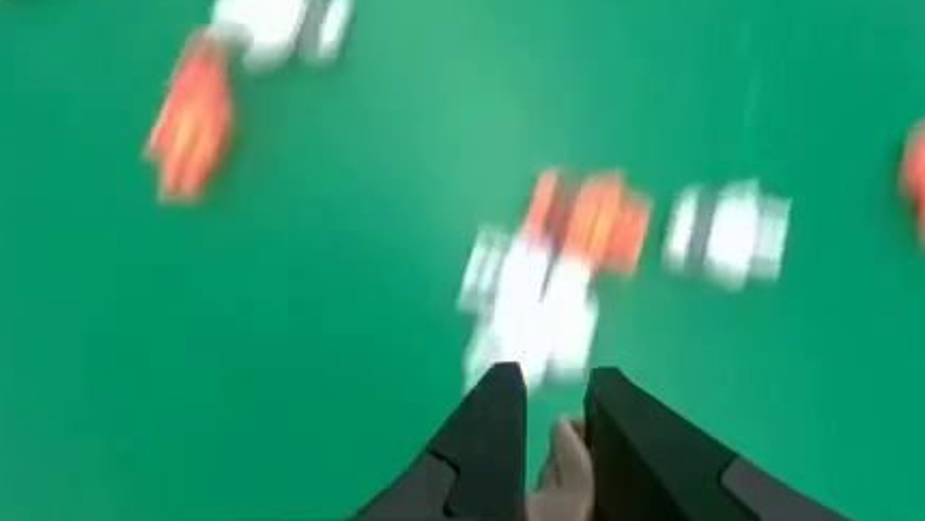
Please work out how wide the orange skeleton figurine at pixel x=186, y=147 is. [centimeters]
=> 2.1 centimeters
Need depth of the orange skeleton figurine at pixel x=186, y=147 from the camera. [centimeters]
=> 20.7 centimeters
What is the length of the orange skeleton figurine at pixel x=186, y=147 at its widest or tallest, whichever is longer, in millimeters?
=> 49 millimeters
